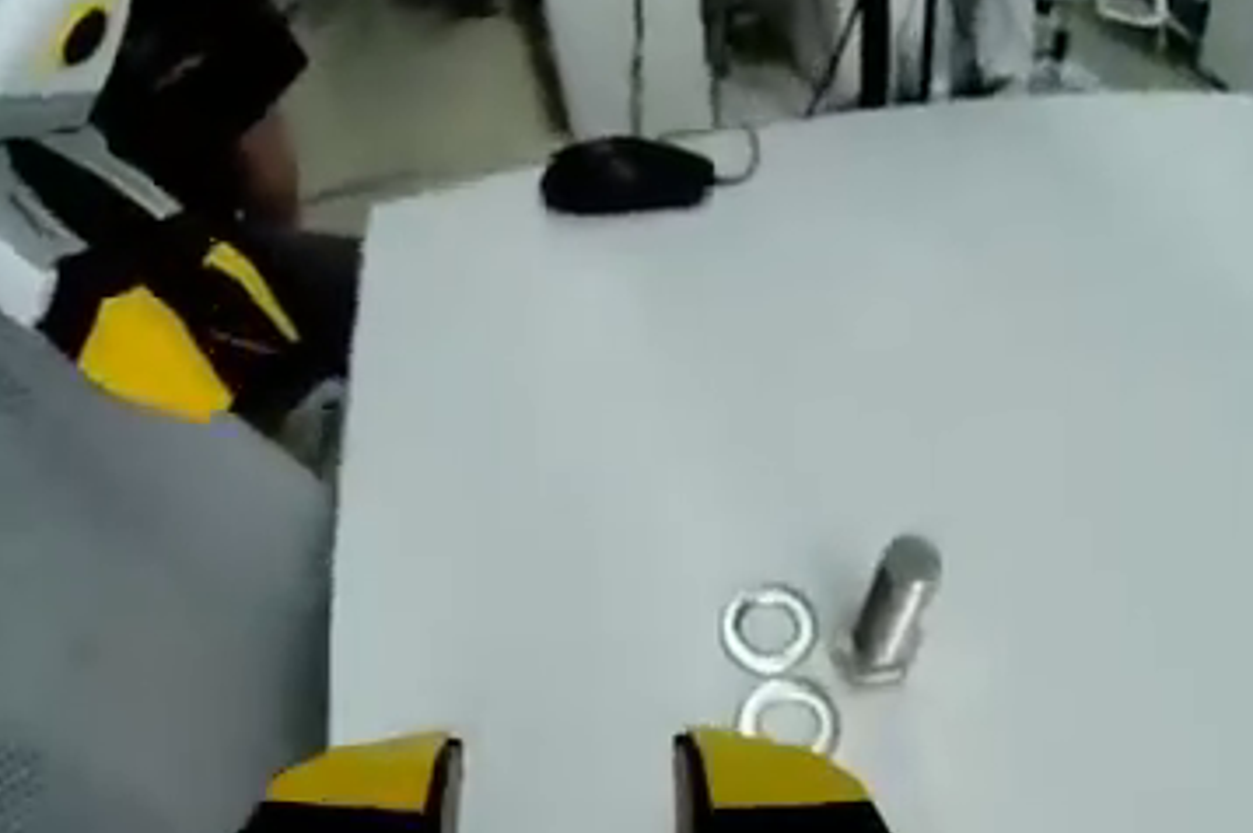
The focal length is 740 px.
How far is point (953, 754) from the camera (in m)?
0.203
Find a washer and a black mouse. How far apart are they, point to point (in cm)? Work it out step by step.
Washer: pixel (775, 600), depth ≈ 25.9 cm
Black mouse: pixel (624, 173), depth ≈ 44.1 cm
Gap across the image ≈ 21.9 cm
Depth gap = 44.1 − 25.9 = 18.2 cm
Distance = √(gap across the image² + depth gap²) = √(21.9² + 18.2²) = 28.5 cm
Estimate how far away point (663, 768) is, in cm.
22.5
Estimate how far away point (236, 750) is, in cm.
24.5
